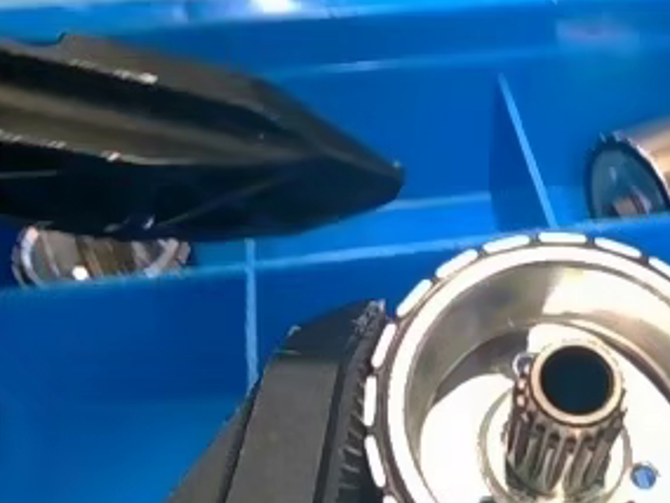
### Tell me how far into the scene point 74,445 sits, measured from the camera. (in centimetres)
Depth: 18.8 cm.

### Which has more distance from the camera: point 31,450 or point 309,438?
Point 31,450 is the farther one.

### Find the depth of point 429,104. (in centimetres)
I'd say 20.6 cm.

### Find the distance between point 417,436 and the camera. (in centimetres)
It's about 8.4 cm away.

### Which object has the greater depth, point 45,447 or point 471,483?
Point 45,447 is deeper.

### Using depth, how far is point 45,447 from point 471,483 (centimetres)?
It comes to 12.5 cm.

